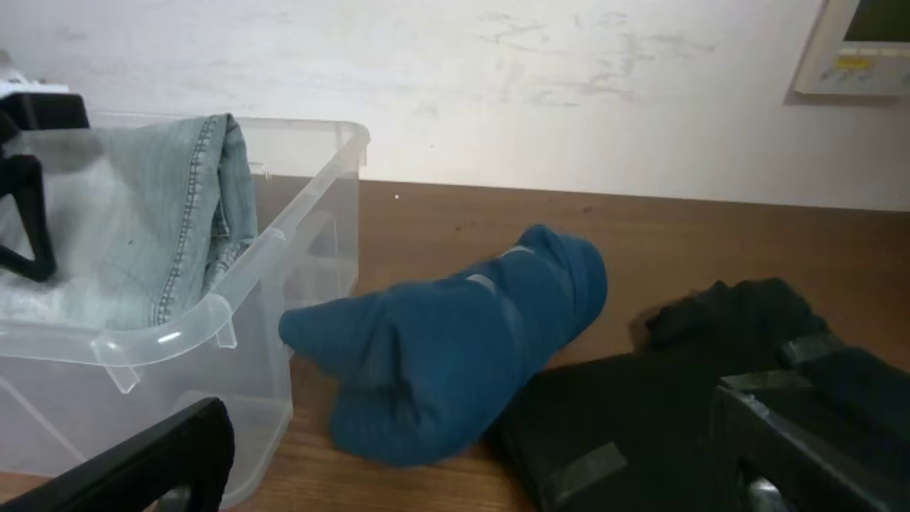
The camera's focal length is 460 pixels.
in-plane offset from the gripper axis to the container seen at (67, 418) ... 172 millimetres left, 81 millimetres down
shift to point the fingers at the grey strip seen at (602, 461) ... 70 millimetres right, 107 millimetres down
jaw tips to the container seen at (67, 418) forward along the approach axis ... 82 millimetres
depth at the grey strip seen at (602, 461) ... 215 millimetres
